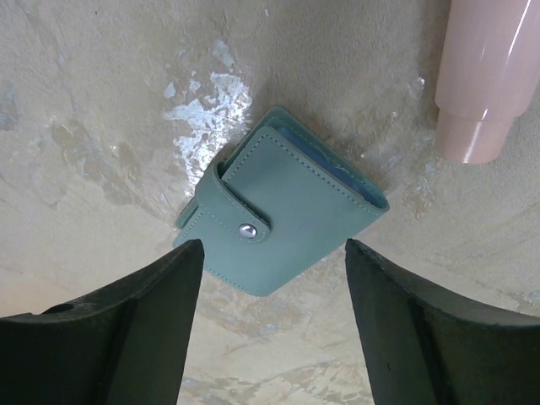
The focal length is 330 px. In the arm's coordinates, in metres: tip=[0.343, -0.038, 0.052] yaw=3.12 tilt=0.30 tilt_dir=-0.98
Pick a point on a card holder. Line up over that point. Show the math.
Card holder: at (283, 221)
Going straight down, the gripper lands at: (281, 217)
Gap right in the picture ≈ 0.000 m
Gap up in the picture ≈ -0.003 m
Picture right, in the arm's axes = (cos(yaw), sin(yaw)) = (cos(3.12), sin(3.12)) = (-1.000, 0.022)
Picture up, in the arm's axes = (-sin(yaw), cos(yaw)) = (-0.022, -1.000)
Move = gap right × picture right + gap up × picture up = 0.000 × (-1.000, 0.022) + (-0.003) × (-0.022, -1.000) = (0.000, 0.003) m
Target = tip + move = (0.343, -0.038) + (0.000, 0.003) = (0.343, -0.035) m
Distance to move = √(0.000² + 0.003²) = 0.003 m
Lined up already (within 0.02 m)? 0.003 < 0.02, so yes
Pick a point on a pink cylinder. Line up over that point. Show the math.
Pink cylinder: at (481, 76)
Going straight down, the gripper lands at: (281, 217)
Gap right in the picture ≈ 0.066 m
Gap up in the picture ≈ 0.074 m
Picture right, in the arm's axes = (cos(yaw), sin(yaw)) = (cos(3.12), sin(3.12)) = (-1.000, 0.022)
Picture up, in the arm's axes = (-sin(yaw), cos(yaw)) = (-0.022, -1.000)
Move = gap right × picture right + gap up × picture up = 0.066 × (-1.000, 0.022) + 0.074 × (-0.022, -1.000) = (-0.068, -0.073) m
Target = tip + move = (0.343, -0.038) + (-0.068, -0.073) = (0.275, -0.111) m
Distance to move = √((-0.068)² + (-0.073)²) = 0.100 m
Lined up already (within 0.02 m)? 0.100 ≥ 0.02, so no
